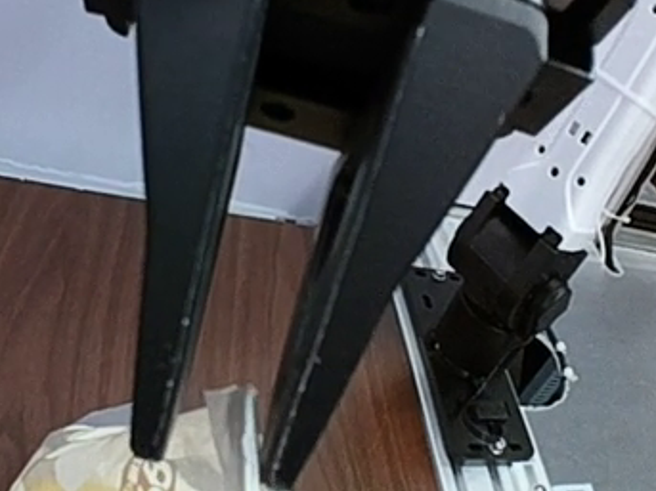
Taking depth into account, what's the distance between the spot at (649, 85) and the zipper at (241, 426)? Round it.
35 centimetres.
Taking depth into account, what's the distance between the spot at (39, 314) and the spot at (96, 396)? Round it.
8 centimetres.
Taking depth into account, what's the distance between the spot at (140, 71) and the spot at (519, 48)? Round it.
5 centimetres.
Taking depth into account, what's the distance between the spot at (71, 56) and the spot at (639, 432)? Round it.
60 centimetres.
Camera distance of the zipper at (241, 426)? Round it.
10 centimetres.
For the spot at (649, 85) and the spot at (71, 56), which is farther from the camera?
The spot at (71, 56).
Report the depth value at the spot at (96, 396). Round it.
39 centimetres.
